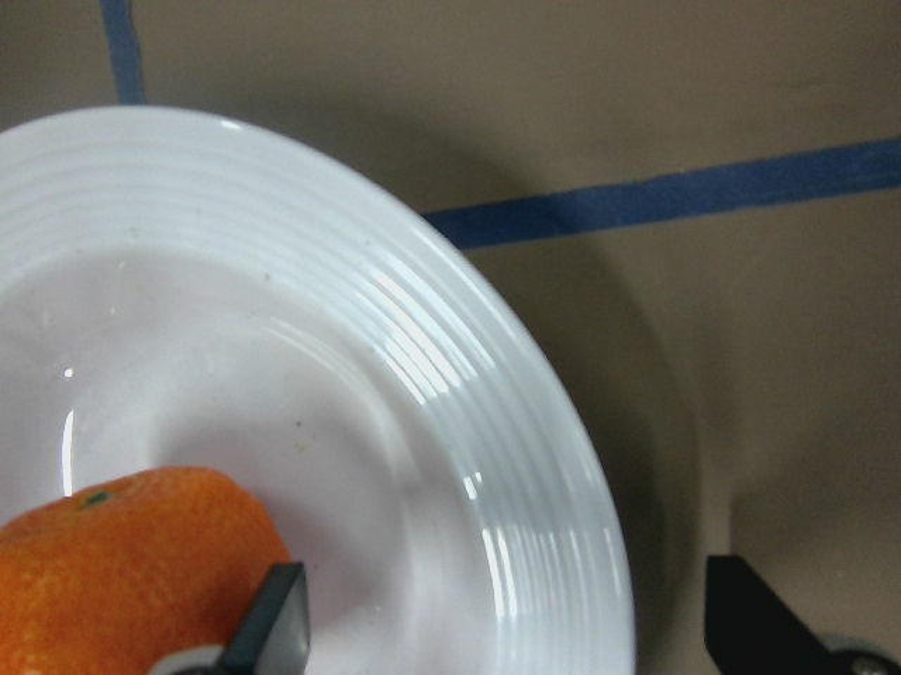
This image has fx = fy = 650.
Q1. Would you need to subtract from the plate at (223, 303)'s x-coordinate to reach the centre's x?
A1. no

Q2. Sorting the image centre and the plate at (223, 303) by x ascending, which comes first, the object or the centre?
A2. the object

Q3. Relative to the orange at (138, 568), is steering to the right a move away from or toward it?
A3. away from

